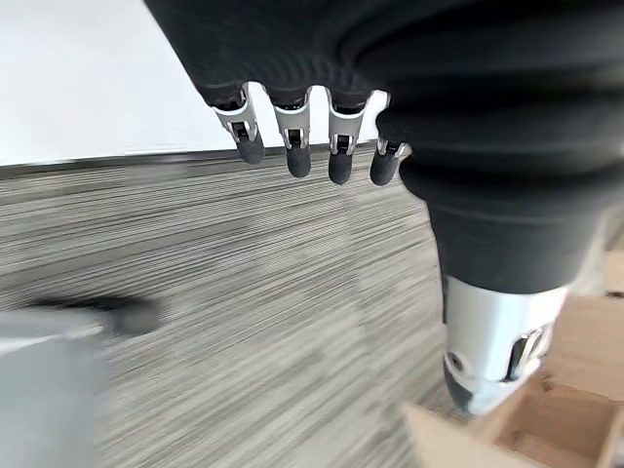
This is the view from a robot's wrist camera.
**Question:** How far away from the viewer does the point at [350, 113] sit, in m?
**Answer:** 0.119 m, roughly.

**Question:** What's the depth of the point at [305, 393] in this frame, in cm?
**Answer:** 72.6 cm, roughly.

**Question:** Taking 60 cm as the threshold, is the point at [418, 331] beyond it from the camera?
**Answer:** yes

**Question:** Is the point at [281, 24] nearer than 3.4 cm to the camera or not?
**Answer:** no

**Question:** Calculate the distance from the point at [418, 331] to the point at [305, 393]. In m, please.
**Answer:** approx 0.435 m

